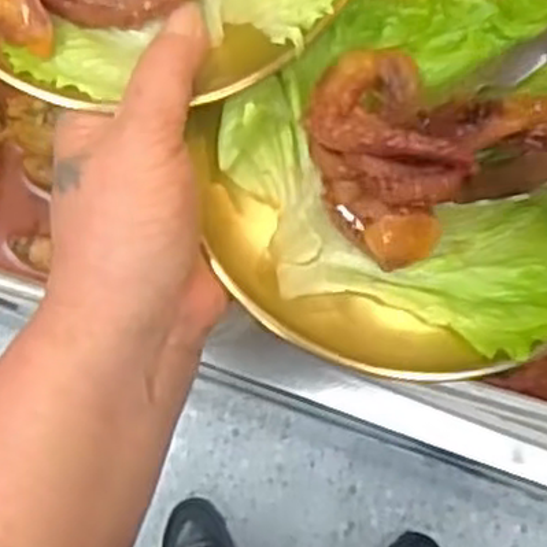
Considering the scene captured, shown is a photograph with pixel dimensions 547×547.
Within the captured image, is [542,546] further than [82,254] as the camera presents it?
Yes

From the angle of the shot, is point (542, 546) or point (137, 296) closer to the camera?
point (137, 296)

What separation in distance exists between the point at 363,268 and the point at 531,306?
2.23 inches

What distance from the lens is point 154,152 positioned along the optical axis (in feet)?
0.958

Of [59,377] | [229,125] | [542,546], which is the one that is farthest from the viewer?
[542,546]

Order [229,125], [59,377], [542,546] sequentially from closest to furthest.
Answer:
1. [59,377]
2. [229,125]
3. [542,546]

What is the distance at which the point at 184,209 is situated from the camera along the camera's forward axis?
296 millimetres

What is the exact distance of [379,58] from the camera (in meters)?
0.327

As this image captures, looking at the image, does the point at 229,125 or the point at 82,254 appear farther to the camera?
the point at 229,125

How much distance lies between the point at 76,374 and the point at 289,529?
40.20 inches

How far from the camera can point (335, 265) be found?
32.0 centimetres

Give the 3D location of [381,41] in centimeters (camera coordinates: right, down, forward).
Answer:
(4.0, -8.6, 34.8)

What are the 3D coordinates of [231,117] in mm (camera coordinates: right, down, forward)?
(-15, -55, 327)

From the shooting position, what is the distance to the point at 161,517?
125.9cm

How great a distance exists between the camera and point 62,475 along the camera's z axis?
11.24 inches

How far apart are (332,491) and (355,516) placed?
0.139 ft

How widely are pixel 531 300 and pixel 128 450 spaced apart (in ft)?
0.459

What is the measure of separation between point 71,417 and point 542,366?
0.252 m

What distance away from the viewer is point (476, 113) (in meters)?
0.305

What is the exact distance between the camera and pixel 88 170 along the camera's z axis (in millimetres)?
295

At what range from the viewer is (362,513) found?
1259 millimetres

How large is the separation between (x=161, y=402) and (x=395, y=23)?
0.533 ft

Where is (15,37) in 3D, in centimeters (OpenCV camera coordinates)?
(-9.0, -8.2, 31.8)
